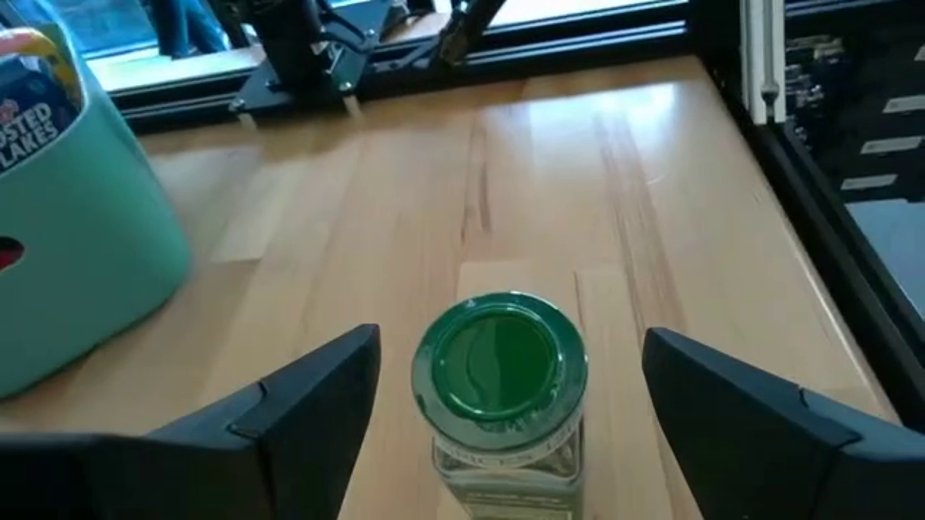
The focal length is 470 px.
Give me the range from the camera to the jar seen at (499, 370). (in centimeters) Number only. -> 11.5
What's the planar correction from the current tool axis to the jar seen at (499, 370) in centimeters? Number only. Positive means right and down. -> -0.2, 0.8
